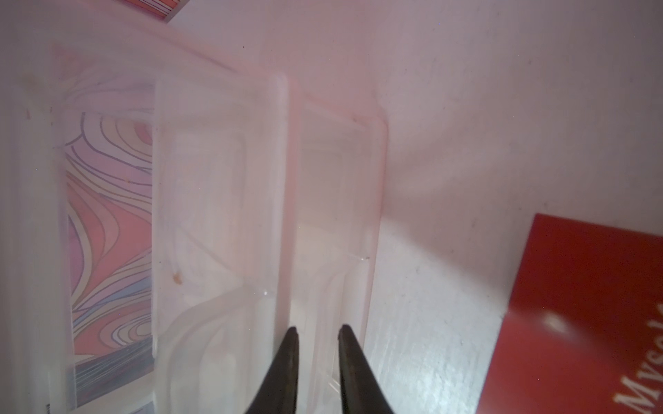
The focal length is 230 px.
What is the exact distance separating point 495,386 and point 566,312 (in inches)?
1.65

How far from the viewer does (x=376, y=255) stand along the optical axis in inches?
5.46

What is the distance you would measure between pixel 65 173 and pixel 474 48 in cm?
69.8

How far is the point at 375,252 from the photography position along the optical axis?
0.454 ft

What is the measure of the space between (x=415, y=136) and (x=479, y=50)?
1.58 inches

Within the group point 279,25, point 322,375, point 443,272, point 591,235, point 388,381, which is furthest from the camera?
point 279,25

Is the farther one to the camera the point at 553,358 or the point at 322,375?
the point at 322,375

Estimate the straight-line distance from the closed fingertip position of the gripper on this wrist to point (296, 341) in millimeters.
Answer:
14

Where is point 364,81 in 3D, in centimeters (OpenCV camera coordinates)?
(2.7, -7.0, 13.9)

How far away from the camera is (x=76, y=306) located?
0.519 metres

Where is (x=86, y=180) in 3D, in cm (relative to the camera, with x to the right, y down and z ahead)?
(-50.0, -5.2, 49.7)

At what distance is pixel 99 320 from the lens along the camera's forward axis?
54.6 cm

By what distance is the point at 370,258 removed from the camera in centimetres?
13.9

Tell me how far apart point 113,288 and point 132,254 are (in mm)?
81

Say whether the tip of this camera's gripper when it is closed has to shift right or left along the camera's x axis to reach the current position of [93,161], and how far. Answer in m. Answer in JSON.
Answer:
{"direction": "left", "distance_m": 0.488}

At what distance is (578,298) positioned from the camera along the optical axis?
82 mm

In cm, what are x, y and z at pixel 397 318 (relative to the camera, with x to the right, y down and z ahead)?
(4.3, 5.9, 13.0)

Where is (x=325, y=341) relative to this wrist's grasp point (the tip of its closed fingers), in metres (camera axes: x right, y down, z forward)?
(0.003, 0.038, 0.068)

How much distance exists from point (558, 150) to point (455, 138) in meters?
0.035

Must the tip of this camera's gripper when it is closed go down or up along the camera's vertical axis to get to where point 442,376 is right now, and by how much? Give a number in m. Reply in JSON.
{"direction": "down", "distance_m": 0.028}

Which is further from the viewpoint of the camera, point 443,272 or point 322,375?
point 322,375

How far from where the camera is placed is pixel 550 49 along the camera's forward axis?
0.085 metres

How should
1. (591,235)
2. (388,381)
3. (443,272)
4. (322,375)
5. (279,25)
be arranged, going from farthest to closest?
(279,25)
(322,375)
(388,381)
(443,272)
(591,235)

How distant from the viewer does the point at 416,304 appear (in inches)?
4.82

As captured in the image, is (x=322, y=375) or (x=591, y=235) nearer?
(x=591, y=235)

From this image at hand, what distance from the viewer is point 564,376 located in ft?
0.280

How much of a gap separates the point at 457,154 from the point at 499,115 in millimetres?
20
